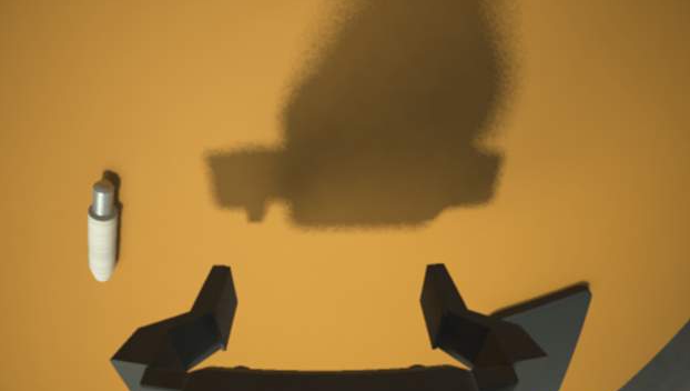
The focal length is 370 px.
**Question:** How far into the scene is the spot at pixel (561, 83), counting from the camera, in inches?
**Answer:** 4.7 inches

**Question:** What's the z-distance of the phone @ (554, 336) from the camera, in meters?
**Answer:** 0.187 meters

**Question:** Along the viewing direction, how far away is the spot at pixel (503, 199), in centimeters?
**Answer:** 14.5 centimeters

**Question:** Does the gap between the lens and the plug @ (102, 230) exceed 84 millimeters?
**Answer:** Yep

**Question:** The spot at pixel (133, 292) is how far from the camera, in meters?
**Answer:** 0.164 meters

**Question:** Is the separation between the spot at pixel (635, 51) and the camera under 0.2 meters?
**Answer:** Yep

